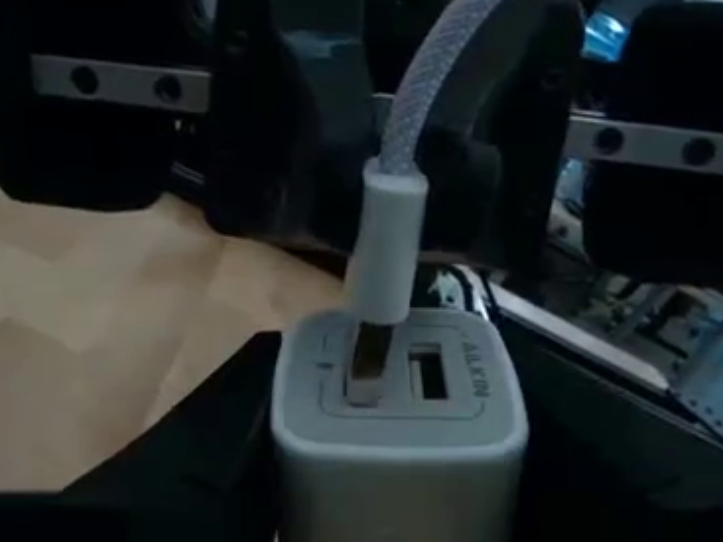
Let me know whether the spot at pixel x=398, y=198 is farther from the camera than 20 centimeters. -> No
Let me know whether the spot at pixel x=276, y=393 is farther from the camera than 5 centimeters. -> Yes
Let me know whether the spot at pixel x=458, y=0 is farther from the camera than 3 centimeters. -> Yes
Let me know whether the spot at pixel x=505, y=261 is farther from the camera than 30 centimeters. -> No
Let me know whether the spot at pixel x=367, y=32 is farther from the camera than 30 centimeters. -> No
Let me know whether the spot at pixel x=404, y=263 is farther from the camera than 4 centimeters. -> Yes
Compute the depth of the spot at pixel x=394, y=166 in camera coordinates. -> 7.8 centimeters
